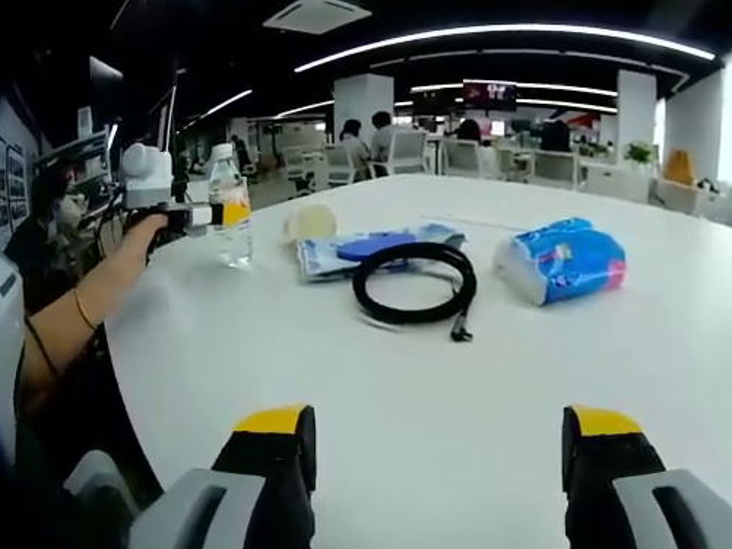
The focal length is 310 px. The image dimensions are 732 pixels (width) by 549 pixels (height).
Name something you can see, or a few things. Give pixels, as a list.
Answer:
- white table (697, 355)

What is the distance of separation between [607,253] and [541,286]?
107mm

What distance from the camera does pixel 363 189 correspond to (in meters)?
0.977

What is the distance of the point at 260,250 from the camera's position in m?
0.499

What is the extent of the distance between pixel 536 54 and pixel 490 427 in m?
5.570

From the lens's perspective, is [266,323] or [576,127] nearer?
[266,323]

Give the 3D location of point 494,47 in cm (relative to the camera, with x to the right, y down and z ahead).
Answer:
(182.1, -367.1, 363.2)

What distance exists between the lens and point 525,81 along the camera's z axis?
13.478 feet

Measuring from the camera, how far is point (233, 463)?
7.1cm

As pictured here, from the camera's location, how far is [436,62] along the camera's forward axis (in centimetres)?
458.0

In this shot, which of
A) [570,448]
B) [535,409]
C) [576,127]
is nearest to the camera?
[570,448]

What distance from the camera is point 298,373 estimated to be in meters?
0.224

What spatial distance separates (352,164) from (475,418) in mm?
3526

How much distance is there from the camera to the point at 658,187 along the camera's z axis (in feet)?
6.802

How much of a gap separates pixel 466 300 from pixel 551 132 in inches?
129.68

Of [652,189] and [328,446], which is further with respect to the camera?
[652,189]

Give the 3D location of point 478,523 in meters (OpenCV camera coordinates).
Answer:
(0.045, 0.118, 0.103)

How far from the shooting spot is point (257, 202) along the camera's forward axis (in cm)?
453.5
